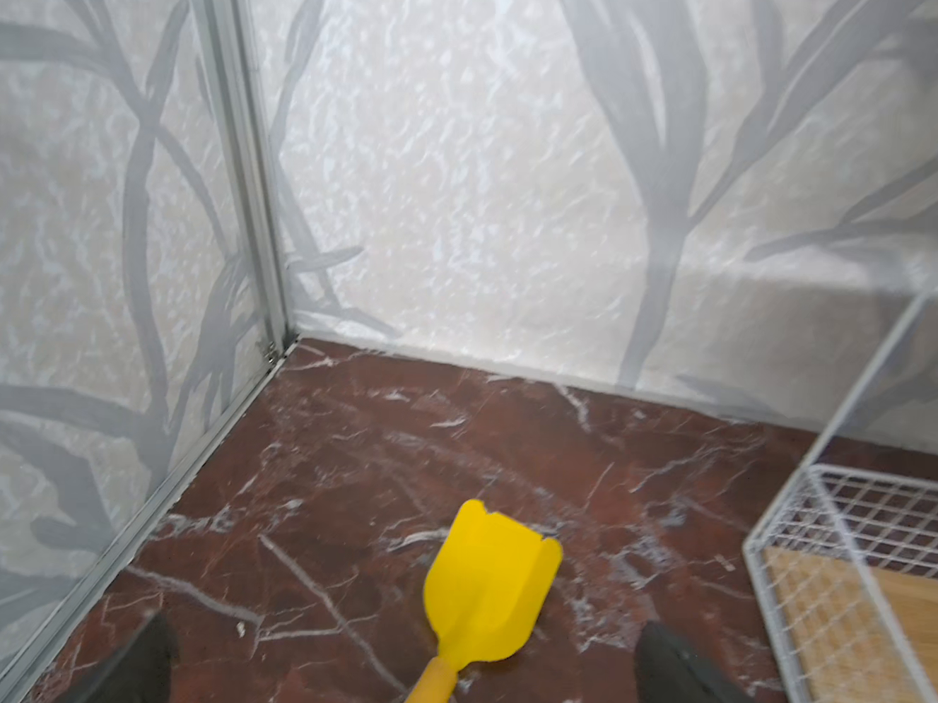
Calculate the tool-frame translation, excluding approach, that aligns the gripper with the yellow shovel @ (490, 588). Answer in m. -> right by 0.058 m; down by 0.157 m
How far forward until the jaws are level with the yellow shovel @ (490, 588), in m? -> 0.151 m
